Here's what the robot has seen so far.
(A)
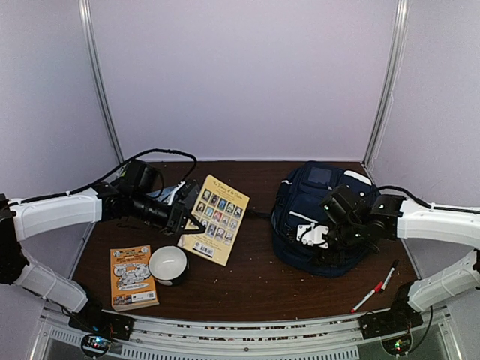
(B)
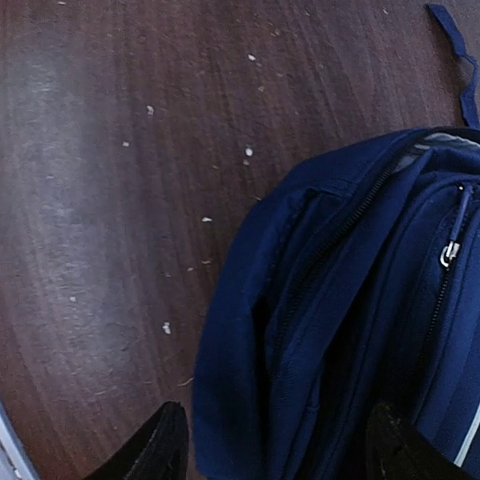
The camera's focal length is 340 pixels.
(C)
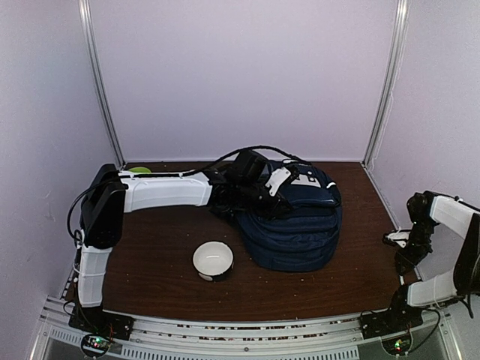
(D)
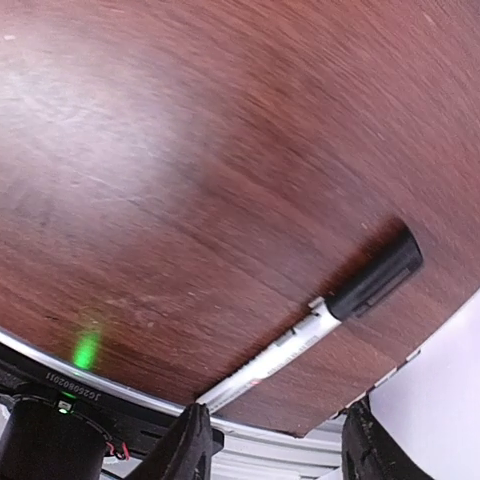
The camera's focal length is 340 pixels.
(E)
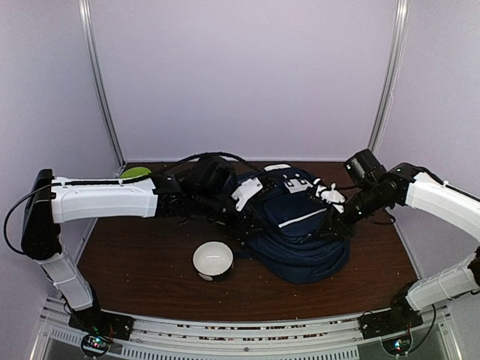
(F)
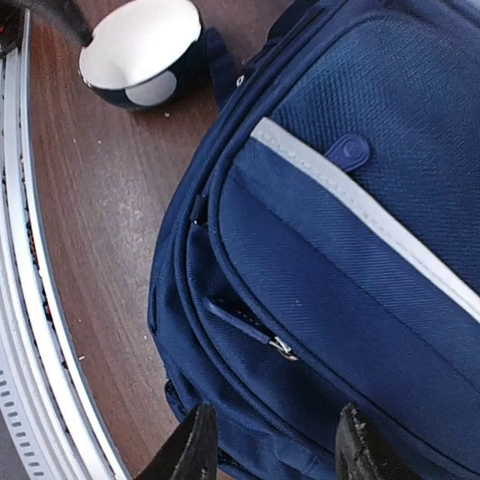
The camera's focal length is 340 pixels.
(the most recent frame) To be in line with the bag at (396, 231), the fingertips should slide 4.4 cm right.
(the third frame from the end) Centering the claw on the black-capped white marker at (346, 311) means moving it 2.6 cm right and 1.4 cm up.
